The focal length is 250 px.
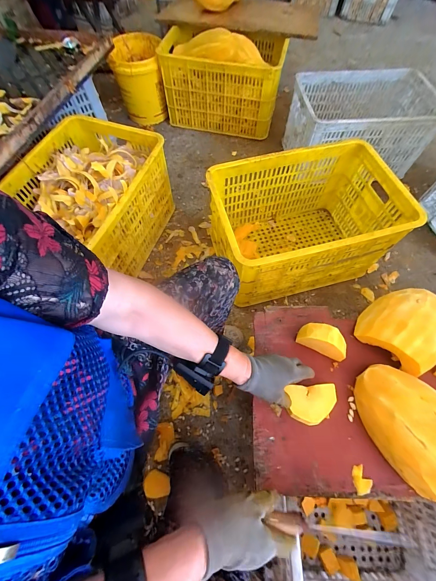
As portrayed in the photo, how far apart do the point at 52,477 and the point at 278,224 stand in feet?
3.008

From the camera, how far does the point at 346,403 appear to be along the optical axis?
0.463m

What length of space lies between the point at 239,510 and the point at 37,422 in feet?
0.821

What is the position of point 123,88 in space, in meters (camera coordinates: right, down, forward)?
(-0.356, -0.761, 0.927)

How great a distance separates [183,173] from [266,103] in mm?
419

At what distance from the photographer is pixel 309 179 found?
81.8 cm

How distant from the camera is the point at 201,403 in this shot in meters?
0.704

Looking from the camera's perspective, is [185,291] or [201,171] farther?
[201,171]

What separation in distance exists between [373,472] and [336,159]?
81.3cm

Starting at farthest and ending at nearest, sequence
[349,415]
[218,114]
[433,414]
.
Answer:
[218,114] → [349,415] → [433,414]

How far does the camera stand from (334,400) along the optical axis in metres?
0.448

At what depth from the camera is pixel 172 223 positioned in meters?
0.939

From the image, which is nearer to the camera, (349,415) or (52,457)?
(52,457)

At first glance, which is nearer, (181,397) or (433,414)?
(433,414)

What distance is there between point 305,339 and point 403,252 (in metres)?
0.701

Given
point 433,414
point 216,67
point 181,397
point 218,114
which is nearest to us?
point 433,414

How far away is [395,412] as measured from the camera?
1.307 feet

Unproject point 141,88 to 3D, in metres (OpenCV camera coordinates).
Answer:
(-0.281, -0.744, 0.909)

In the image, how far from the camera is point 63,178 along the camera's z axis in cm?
67.0

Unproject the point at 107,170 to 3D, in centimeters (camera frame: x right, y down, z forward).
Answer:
(-29.9, -32.6, 67.0)

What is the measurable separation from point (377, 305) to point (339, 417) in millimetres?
239

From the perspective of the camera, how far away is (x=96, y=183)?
66.8cm

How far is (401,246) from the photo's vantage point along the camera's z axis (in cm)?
91.1
